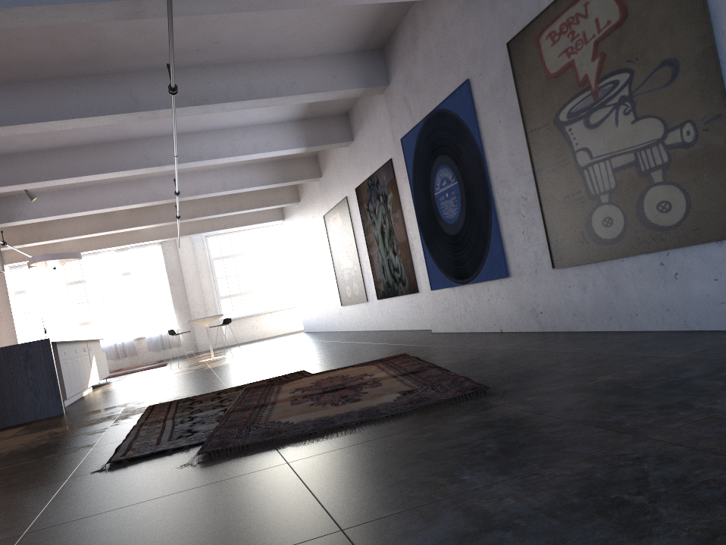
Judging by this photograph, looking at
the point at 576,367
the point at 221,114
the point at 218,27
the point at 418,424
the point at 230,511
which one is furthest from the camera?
the point at 221,114

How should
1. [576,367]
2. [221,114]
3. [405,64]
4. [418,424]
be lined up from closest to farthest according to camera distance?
[418,424] < [576,367] < [405,64] < [221,114]

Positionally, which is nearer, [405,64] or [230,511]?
[230,511]

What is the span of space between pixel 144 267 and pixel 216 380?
14196 millimetres

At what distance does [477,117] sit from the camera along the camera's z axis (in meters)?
7.00

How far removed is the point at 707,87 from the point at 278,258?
65.5 feet

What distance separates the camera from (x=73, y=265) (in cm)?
2152

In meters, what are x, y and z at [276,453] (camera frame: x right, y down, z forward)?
(-0.43, 0.90, 3.33)

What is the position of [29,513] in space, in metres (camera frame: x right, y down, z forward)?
(-1.54, 1.12, 3.13)

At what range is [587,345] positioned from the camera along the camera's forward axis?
4.89 meters

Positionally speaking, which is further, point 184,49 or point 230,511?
point 184,49

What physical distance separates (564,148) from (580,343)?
1.67 metres

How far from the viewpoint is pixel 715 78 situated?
13.1 ft

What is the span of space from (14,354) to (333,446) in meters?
6.55

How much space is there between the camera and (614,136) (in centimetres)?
495

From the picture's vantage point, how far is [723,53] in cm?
392

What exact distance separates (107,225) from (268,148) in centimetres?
664

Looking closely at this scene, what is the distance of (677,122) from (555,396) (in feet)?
7.22

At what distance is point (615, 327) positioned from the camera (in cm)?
536

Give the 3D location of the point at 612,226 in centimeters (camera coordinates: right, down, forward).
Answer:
(194, -36, 516)

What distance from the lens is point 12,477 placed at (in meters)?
4.30

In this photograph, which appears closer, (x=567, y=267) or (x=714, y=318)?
(x=714, y=318)

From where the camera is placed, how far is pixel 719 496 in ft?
5.43
